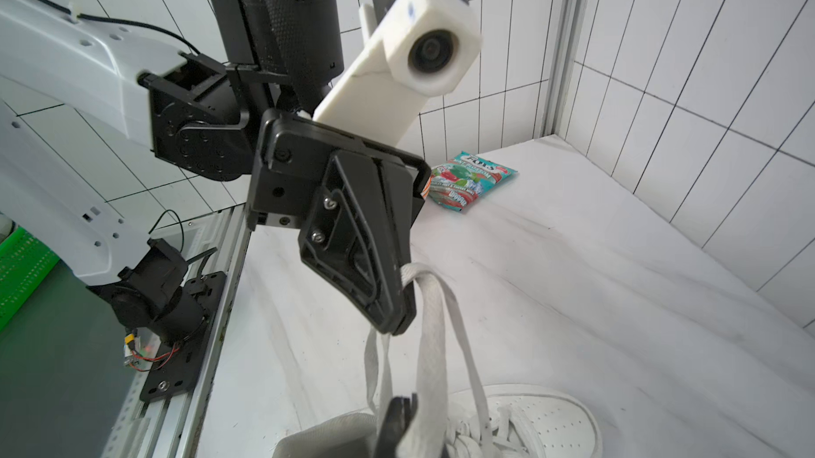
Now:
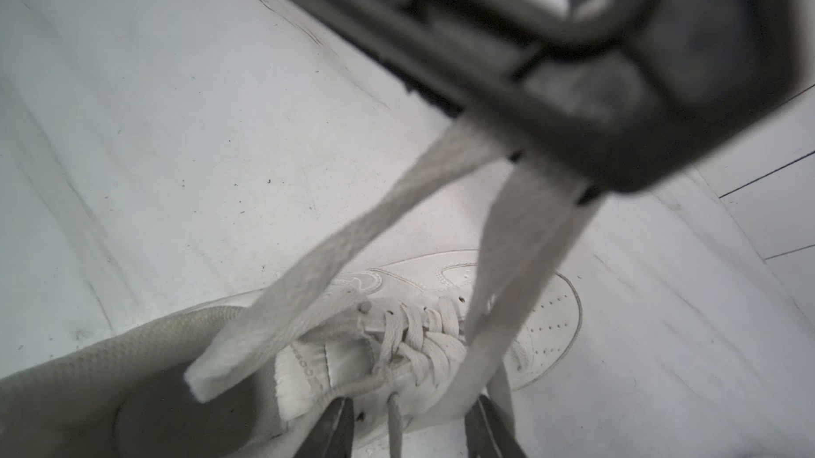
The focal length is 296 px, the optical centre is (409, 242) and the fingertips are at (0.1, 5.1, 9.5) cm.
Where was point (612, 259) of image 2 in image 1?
[659, 392]
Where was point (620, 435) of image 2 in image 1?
out of view
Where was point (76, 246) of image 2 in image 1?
[289, 381]
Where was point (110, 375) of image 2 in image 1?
[308, 450]
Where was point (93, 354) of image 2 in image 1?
[300, 438]
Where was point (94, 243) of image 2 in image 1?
[296, 379]
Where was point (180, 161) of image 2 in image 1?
[337, 329]
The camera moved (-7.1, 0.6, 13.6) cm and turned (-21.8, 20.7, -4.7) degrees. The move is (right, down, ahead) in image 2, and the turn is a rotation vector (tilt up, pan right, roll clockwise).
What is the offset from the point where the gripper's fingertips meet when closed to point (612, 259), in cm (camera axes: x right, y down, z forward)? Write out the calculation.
Same point in image 1: (659, 392)
Lens distortion: small
Corrected for the turn = (659, 392) rotated by (21.8, -20.7, 4.7) degrees = (494, 264)
Shift in x = 494 - 612 = -118 px
Pixels from centre = 494 - 409 = 85 px
Depth = (focal length * move right - pixels from centre * move ahead) / shift = (296 * (-7.1) - 85 * 13.6) / (-118) = (-2101.6 - 1156) / (-118) = -3257.6 / (-118) = 27.6 cm
Right of the camera: about 19.1 cm
Down from the camera: about 1.5 cm
Offset = (right, down, depth) - fingertips = (19.1, 1.5, 27.6) - (0.1, 5.1, 9.5) = (19.0, -3.6, 18.1) cm
Between the fingers? no
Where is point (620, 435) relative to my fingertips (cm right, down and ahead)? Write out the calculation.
Same point in image 1: out of view, so can't triangulate
Depth: about 22.0 cm
Right of the camera: about 15.8 cm
Down from the camera: about 13.4 cm
Offset = (right, down, depth) - fingertips = (15.8, 13.4, 22.0) - (0.1, 5.1, 9.5) = (15.7, 8.3, 12.5) cm
Between the fingers? no
